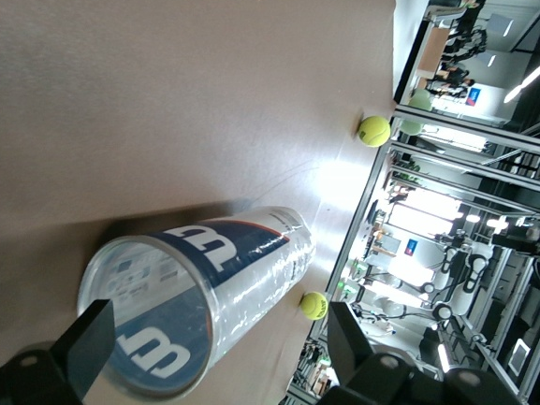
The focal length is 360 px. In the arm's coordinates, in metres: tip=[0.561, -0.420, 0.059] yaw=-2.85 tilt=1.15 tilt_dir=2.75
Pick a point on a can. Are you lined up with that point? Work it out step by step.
Can: pixel (221, 264)
Spot straight below the gripper: (220, 321)
Error right in the picture ≈ 0.021 m
Error up in the picture ≈ 0.010 m
Picture right, in the arm's axes = (cos(yaw), sin(yaw)) = (cos(-2.85), sin(-2.85)) = (-0.958, -0.287)
Picture up, in the arm's axes = (-sin(yaw), cos(yaw)) = (0.287, -0.958)
Move = error right × picture right + error up × picture up = 0.021 × (-0.958, -0.287) + 0.010 × (0.287, -0.958) = (-0.017, -0.016) m
New position = tip + move = (0.561, -0.420) + (-0.017, -0.016) = (0.544, -0.436) m
Distance to move = √((-0.017)² + (-0.016)²) = 0.023 m
Lined up (within 0.02 m)? 0.023 ≥ 0.02, so no
